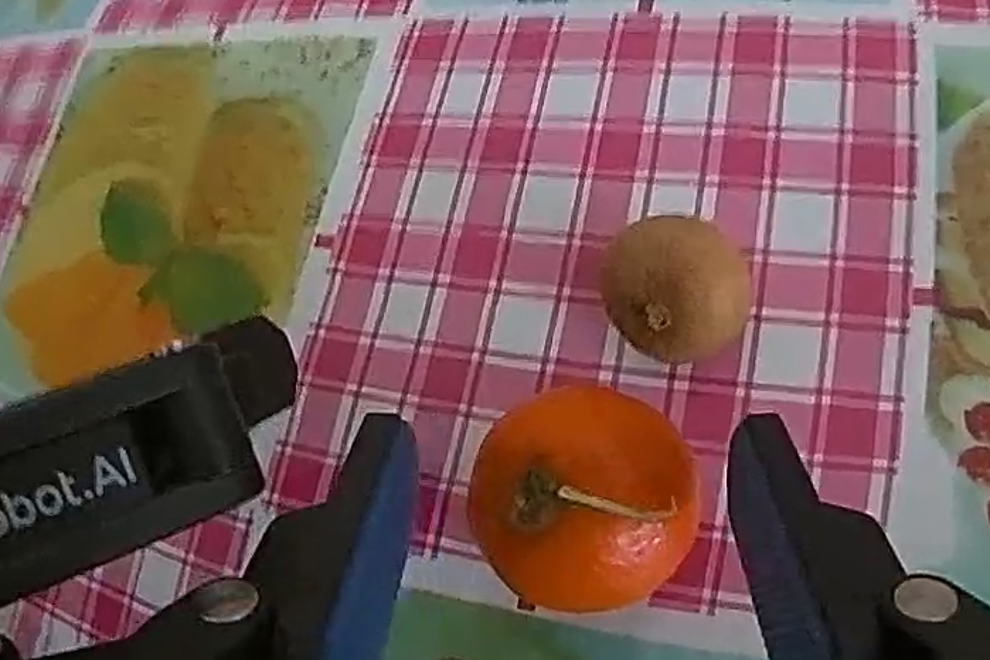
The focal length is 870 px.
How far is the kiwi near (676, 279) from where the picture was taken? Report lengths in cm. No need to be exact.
14
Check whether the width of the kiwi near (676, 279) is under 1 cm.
no
